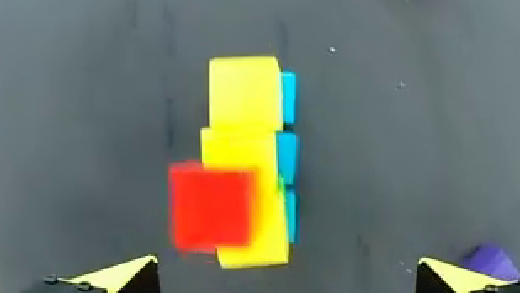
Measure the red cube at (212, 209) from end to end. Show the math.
Real size ≈ 3.0 cm
Edges: (212, 169), (212, 250)
Size in pixels = 250 − 169 = 81 px
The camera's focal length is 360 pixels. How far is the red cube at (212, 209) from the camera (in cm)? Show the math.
Depth = focal length × real size / size in pixels = 360 × 3.0 / 81 = 13.3 cm
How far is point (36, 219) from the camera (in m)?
0.239
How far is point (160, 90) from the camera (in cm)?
24.3
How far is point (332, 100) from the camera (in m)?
0.241
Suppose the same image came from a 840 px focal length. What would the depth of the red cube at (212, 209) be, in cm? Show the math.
Depth = focal length × real size / size in pixels = 840 × 3.0 / 81 = 31.1 cm
